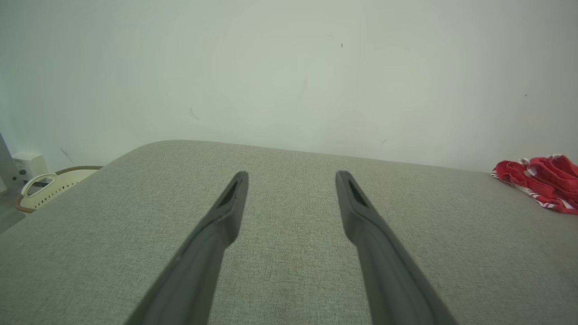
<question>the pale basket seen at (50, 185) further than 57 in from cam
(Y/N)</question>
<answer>N</answer>
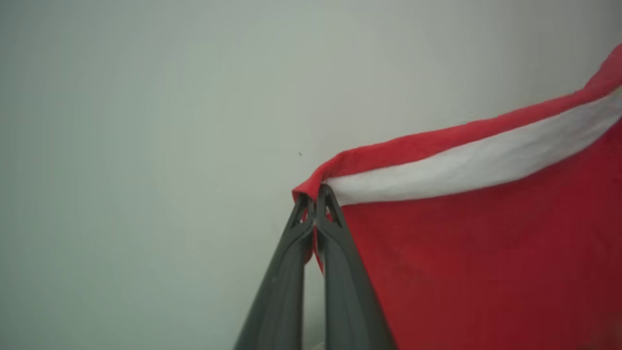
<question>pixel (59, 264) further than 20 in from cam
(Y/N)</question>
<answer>N</answer>
